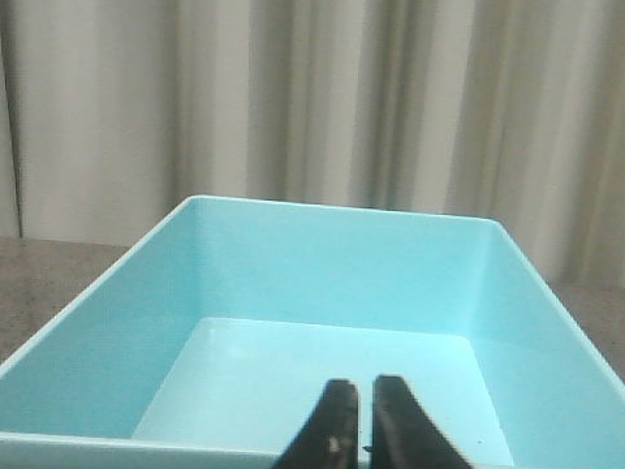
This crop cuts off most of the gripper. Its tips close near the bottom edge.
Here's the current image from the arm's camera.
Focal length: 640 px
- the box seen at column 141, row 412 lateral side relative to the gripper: Left
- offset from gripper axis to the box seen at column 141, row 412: Left 0.128m, then down 0.140m
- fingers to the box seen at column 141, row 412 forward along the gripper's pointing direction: 0.235m
